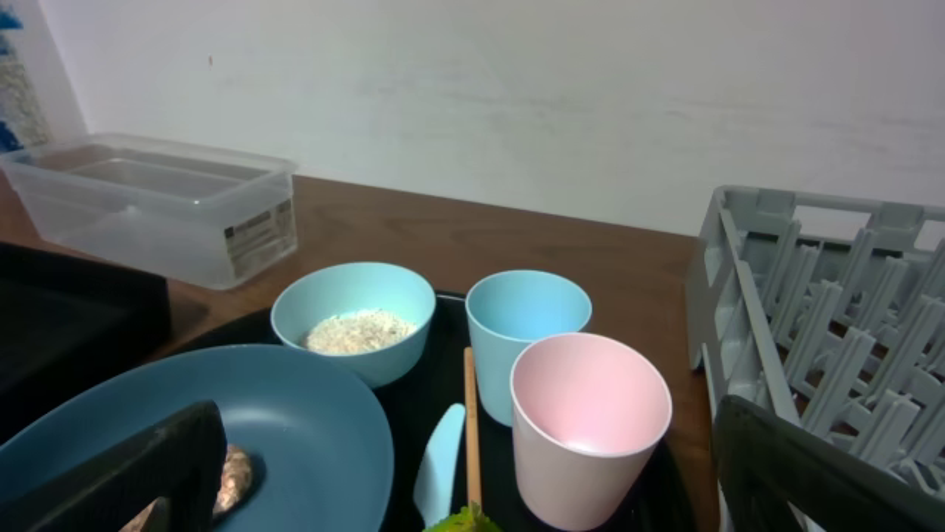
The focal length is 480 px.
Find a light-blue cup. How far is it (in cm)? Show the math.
Position in the image: (526, 305)
Edge pixels: (477, 374), (553, 274)
Size in the image = sqrt((553 - 477)^2 + (374 - 274)^2) = 126 px
Physical size: about 8.1 cm
Depth = focal length * physical size / size in the image = 480 * 8.1 / 126 = 30.9 cm
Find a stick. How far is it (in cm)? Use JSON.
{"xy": [474, 482], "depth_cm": 27.1}
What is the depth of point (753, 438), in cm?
8.2
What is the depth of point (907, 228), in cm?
40.0
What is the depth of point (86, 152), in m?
0.58
